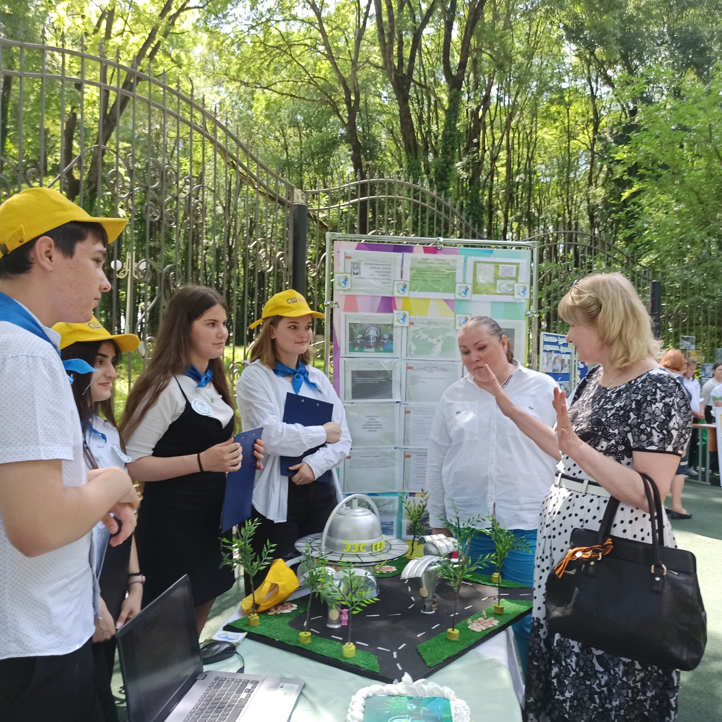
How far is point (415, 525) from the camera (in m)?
2.418
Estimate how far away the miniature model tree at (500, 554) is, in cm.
204.9
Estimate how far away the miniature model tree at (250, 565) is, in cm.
183.3
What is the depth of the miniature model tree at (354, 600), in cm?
171.0
